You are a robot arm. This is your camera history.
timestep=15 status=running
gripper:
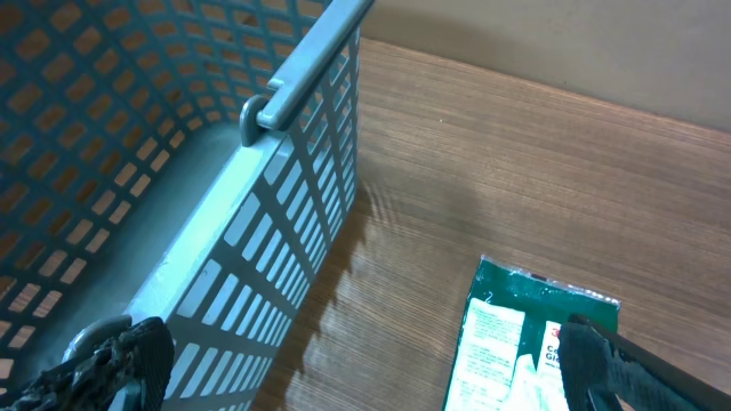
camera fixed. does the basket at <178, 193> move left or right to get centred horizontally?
right

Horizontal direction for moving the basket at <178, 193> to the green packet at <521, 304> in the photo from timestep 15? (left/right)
right

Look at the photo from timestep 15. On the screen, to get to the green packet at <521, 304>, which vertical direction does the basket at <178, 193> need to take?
down

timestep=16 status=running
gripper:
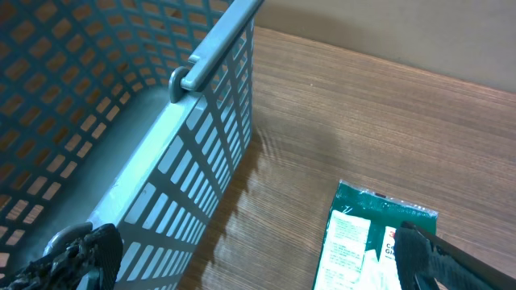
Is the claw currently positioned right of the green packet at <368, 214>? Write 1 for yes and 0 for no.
0

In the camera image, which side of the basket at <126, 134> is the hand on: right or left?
right

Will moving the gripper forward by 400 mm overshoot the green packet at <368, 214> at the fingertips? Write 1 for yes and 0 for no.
1

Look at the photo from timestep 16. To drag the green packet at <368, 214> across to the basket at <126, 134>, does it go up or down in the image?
up

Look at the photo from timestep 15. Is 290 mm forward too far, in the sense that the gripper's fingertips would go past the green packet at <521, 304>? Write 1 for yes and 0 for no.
1

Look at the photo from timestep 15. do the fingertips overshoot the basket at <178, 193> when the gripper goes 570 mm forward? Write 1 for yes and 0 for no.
1

